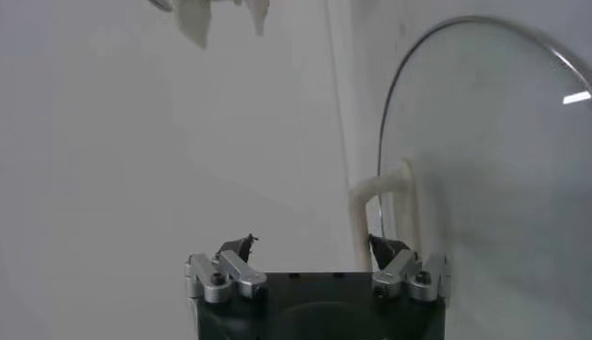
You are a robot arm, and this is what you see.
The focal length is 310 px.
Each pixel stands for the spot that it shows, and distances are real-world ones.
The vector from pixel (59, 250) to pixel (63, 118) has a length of 23.1 cm.
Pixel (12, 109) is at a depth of 53.3 cm.
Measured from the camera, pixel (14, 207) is 53.0 cm away.
